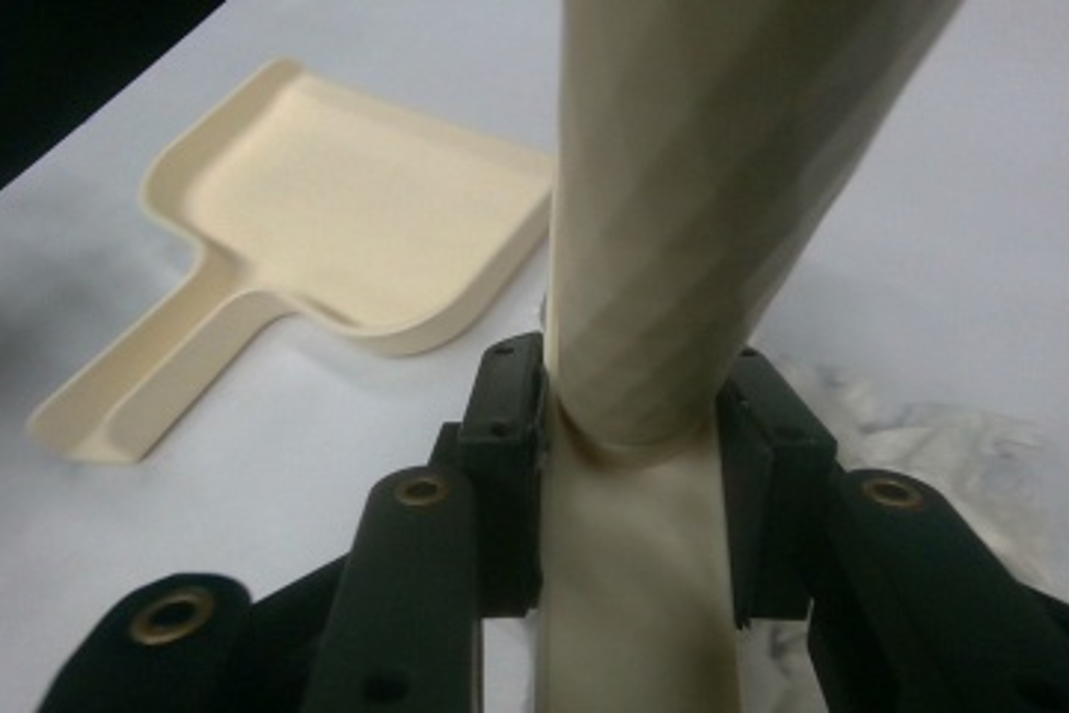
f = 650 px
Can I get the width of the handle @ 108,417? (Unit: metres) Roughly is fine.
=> 0.03
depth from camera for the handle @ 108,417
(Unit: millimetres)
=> 205
